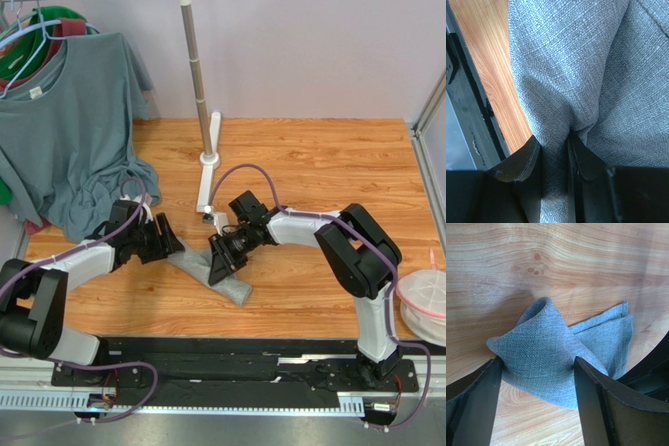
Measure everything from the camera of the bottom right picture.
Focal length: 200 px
Estimate how far the napkin seen at (x=547, y=343) sits to the left or right of the gripper tips.
Right: 0.7 centimetres
How far in front of the tool tip does the napkin seen at (x=547, y=343) sit along the tool axis, ignoring sideways offset?
0.8 centimetres
